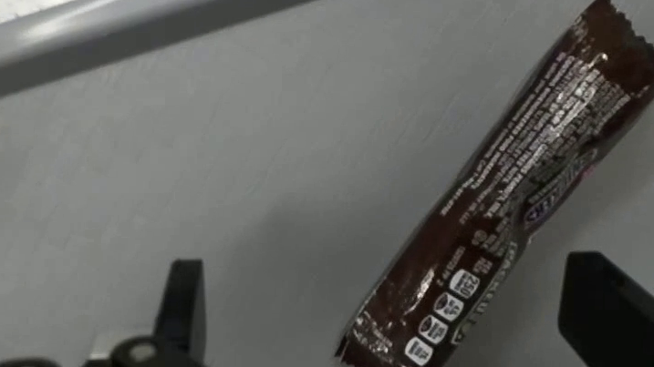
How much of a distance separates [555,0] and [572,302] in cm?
10.2

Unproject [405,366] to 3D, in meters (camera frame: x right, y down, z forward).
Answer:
(0.024, 0.058, 0.211)

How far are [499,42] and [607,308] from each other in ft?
0.334

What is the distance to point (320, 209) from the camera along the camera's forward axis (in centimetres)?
22.7

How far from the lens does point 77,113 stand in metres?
0.214

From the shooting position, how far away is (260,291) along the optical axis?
233 millimetres

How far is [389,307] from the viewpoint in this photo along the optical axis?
0.704 feet

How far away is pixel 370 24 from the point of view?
8.42 inches

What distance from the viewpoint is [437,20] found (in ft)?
0.706

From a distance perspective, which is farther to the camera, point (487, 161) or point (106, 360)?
point (487, 161)

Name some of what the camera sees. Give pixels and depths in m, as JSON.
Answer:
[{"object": "smooth gray tray", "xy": [79, 161], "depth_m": 0.217}]

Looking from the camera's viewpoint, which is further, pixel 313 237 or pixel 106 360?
pixel 313 237

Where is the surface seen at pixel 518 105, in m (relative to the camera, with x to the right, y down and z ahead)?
(0.056, -0.023, 0.206)

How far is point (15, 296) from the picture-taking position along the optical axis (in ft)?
0.745

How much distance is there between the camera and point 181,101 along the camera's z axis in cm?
21.5

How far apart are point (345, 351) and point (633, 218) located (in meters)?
0.106

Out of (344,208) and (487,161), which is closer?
(487,161)

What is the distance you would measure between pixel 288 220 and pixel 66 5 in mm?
98
